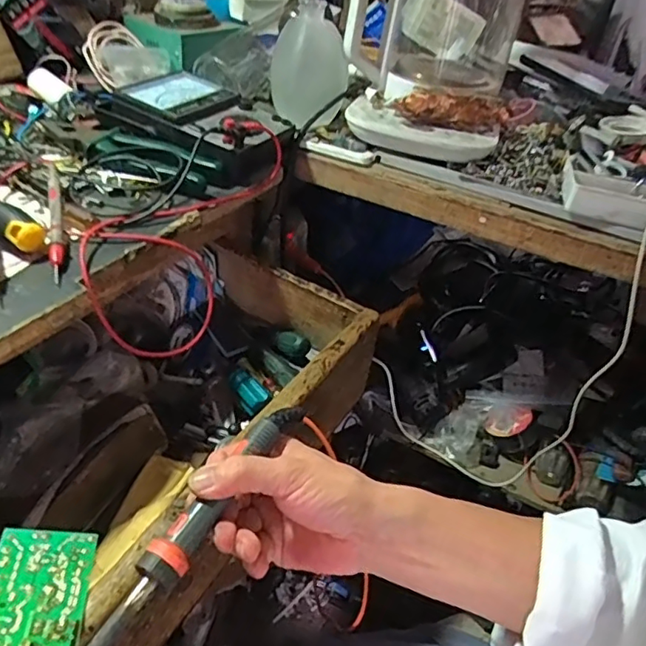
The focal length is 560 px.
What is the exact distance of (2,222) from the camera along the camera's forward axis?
440mm

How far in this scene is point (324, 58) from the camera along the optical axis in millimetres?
633

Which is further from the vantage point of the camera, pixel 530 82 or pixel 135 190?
pixel 530 82

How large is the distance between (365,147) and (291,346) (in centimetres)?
23.1

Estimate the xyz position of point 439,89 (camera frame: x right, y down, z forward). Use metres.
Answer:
(0.125, -0.250, 0.602)

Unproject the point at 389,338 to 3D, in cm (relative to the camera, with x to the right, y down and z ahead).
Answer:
(11.0, 2.6, 92.2)

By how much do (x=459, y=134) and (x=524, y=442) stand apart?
0.434 meters

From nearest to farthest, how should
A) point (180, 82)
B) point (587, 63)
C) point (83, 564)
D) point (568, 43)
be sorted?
1. point (83, 564)
2. point (180, 82)
3. point (587, 63)
4. point (568, 43)

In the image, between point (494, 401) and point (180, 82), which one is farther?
point (494, 401)

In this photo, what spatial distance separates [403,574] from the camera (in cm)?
37.2

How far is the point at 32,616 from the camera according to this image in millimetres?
314

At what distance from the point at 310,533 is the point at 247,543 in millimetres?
47

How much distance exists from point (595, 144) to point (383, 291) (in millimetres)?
460

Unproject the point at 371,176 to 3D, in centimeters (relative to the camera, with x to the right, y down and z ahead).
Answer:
(5.2, -15.8, 60.3)

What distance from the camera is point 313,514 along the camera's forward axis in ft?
1.153

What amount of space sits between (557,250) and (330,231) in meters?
0.450

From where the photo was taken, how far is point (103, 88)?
664 millimetres

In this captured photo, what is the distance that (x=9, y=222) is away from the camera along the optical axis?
0.430 meters

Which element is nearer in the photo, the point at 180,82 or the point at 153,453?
the point at 153,453

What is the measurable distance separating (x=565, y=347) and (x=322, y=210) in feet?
1.399

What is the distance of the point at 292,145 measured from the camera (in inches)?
24.26

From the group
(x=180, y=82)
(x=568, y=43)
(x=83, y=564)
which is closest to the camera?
(x=83, y=564)

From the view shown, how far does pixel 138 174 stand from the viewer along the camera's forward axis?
53.3cm
